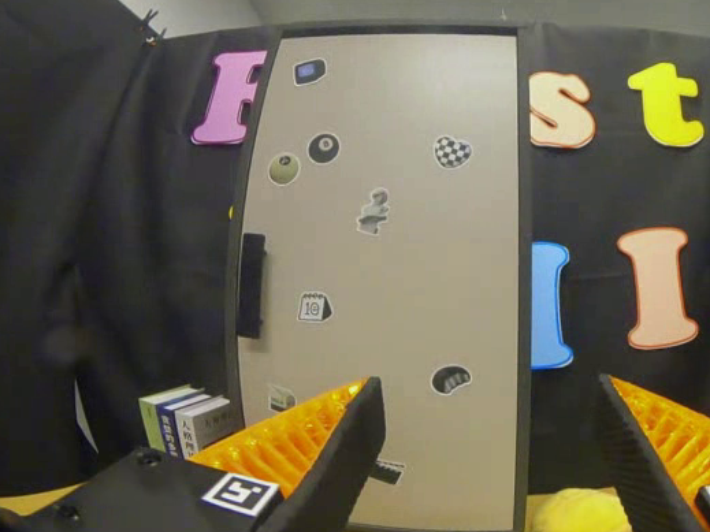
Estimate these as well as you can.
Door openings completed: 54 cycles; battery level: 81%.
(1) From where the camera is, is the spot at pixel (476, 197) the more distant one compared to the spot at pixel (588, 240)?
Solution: no
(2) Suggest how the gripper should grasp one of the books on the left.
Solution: Pinch it by the spine
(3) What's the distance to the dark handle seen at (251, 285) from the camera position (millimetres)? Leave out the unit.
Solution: 564
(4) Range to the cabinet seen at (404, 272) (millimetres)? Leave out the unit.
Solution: 530
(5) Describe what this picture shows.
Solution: An orange-fingered gripper faces a light panel with a dark frame and various stickers, with colorful letters on black cloth around it and books at the lower left.
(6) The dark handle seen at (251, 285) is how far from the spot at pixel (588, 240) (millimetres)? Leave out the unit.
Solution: 782
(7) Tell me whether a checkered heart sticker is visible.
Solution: Yes, it is
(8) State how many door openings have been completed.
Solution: 54 cycles
